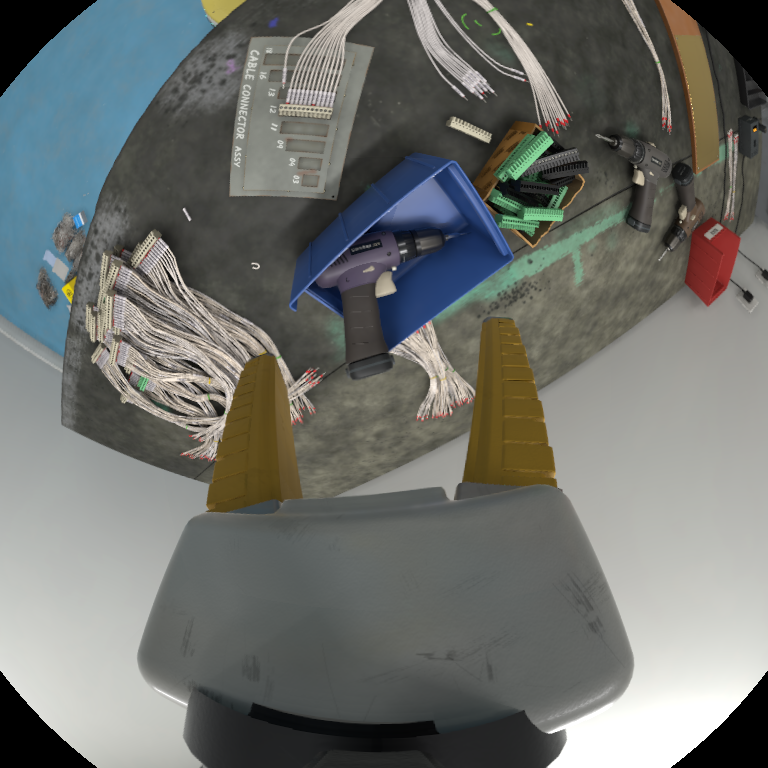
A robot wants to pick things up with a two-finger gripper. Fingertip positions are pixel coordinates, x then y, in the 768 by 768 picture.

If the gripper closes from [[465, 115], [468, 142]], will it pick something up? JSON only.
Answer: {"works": false, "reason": "blocked"}

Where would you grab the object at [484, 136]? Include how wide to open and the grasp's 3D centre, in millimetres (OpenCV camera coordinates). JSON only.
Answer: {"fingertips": [[451, 143], [484, 116]], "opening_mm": 66, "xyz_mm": [111, -336, 265]}

